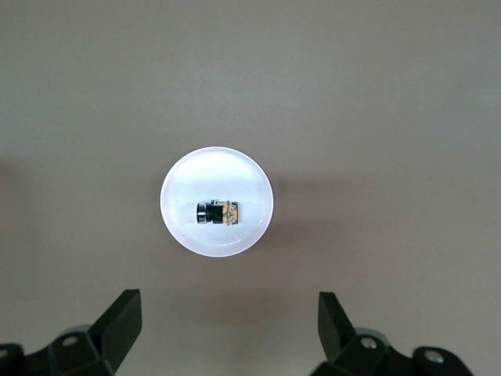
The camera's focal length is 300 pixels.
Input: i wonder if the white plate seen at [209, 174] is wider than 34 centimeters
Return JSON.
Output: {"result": false}
